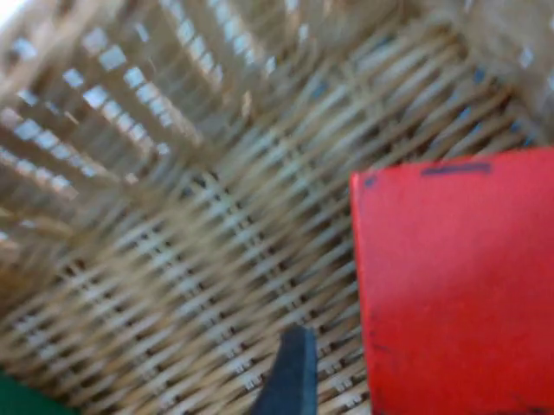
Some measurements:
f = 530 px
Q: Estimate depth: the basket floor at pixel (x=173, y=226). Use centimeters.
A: Approximately 15.7 cm.
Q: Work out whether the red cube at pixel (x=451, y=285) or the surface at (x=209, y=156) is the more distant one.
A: the surface at (x=209, y=156)
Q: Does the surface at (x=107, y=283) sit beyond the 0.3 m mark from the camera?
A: no
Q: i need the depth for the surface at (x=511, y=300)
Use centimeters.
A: About 9.4 cm from the camera.
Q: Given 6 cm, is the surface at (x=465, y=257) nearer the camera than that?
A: no
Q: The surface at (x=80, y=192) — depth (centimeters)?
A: Around 14.3 cm.
